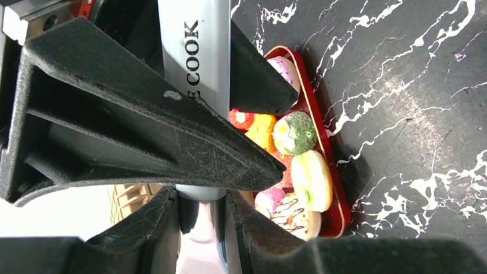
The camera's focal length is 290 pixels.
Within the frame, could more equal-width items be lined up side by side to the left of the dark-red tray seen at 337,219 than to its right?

yes

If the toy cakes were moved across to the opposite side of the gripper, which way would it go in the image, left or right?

left

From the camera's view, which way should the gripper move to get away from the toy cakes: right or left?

left

